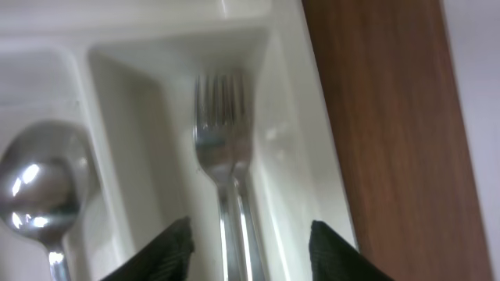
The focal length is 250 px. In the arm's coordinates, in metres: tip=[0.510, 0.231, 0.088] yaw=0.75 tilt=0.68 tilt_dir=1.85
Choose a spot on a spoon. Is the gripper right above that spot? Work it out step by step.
Spoon: at (45, 174)
Spot straight below the gripper: (204, 209)
Gap right in the picture: about -0.094 m
Gap up in the picture: about 0.022 m
Picture right, in the arm's axes = (cos(yaw), sin(yaw)) = (cos(0.75), sin(0.75)) = (0.732, 0.682)
Picture up, in the arm's axes = (-sin(yaw), cos(yaw)) = (-0.682, 0.732)
Move = gap right * picture right + gap up * picture up = -0.094 * (0.732, 0.682) + 0.022 * (-0.682, 0.732) = (-0.084, -0.048) m
New position = tip + move = (0.510, 0.231) + (-0.084, -0.048) = (0.426, 0.183) m
Distance to move = sqrt((-0.084)^2 + (-0.048)^2) = 0.097 m
Lined up (within 0.02 m)? 0.097 >= 0.02, so no
